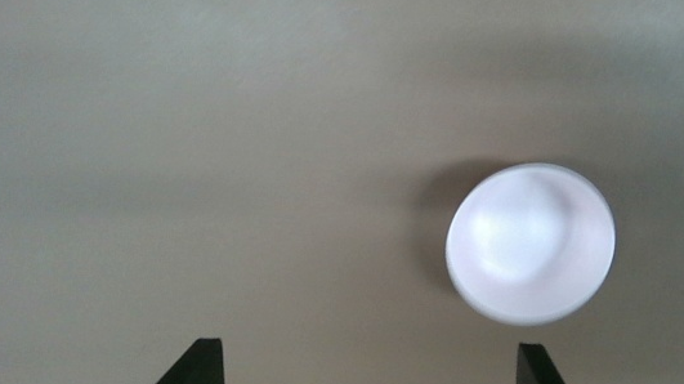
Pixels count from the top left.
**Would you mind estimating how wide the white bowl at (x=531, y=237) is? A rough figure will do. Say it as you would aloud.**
Five inches

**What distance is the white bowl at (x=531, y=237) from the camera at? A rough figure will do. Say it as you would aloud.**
Sixteen inches

